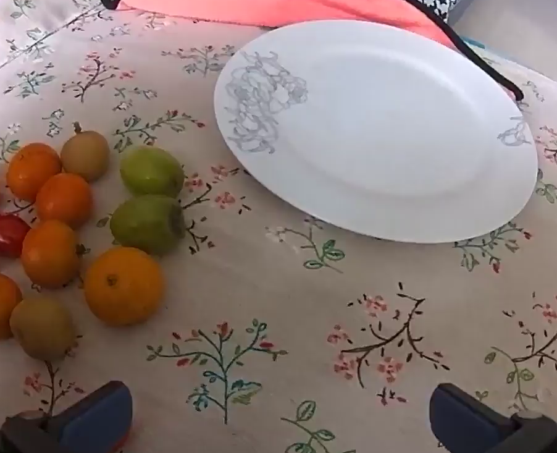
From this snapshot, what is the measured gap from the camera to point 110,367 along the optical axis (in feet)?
0.606

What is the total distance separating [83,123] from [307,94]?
0.471ft

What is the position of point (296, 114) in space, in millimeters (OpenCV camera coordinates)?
(11, -69, 276)

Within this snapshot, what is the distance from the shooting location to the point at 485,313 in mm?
213

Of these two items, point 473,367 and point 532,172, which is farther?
point 532,172

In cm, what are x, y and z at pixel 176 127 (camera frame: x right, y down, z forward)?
(-6.0, -6.0, 26.5)

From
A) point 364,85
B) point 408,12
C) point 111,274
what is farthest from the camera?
point 408,12

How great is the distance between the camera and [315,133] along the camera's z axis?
268mm

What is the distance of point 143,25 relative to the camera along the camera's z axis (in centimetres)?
34.0

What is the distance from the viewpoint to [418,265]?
22.5 cm

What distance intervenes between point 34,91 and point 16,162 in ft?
0.317

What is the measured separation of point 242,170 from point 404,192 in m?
0.089

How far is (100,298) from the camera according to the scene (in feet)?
0.590

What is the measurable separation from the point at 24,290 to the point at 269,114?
168 millimetres

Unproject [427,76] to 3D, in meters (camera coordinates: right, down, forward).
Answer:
(0.107, -0.111, 0.313)

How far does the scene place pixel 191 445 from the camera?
0.169m

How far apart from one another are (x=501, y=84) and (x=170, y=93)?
235mm

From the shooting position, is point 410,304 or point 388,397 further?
point 410,304

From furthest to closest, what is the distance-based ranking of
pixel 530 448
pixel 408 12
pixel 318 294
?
pixel 408 12
pixel 318 294
pixel 530 448

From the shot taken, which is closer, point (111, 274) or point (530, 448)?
point (530, 448)

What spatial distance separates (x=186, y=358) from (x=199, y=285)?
0.117 feet

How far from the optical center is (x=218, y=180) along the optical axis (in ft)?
0.797

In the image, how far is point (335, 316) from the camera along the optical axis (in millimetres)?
205
